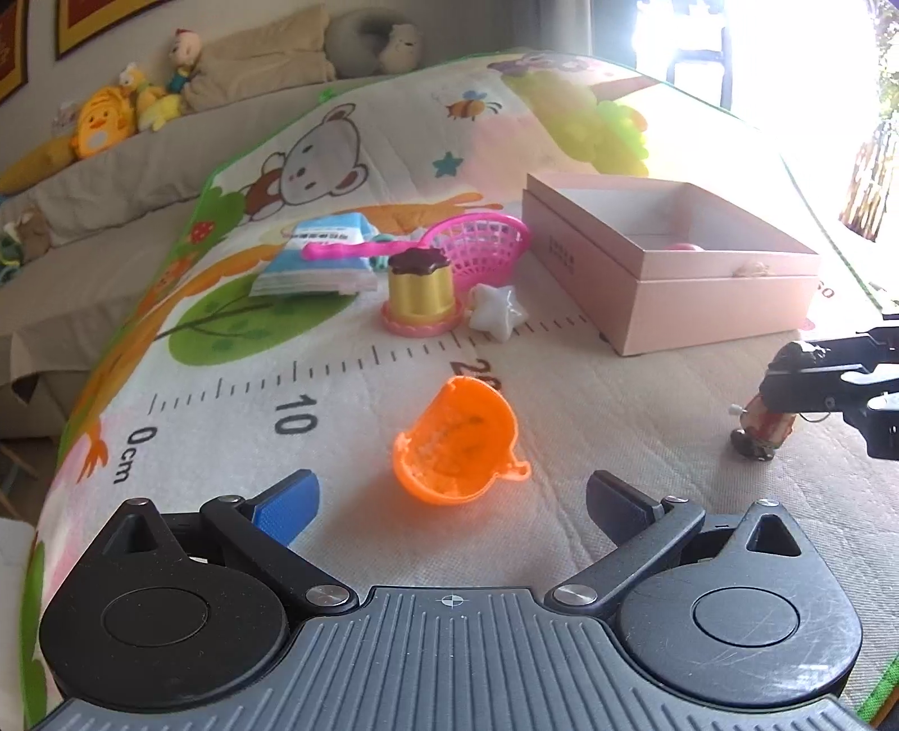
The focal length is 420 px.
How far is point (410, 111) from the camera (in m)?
0.593
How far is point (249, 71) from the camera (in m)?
0.907
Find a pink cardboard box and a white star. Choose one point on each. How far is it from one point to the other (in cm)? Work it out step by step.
Pink cardboard box: pixel (600, 232), depth ≈ 23.6 cm
White star: pixel (498, 310), depth ≈ 25.2 cm
Gap in the image plane ≈ 7.9 cm
Depth gap = 25.2 - 23.6 = 1.6 cm
Straight-line distance = sqrt(gap in the image plane^2 + depth gap^2) = sqrt(7.9^2 + 1.6^2) = 8.1 cm
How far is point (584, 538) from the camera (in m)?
0.153
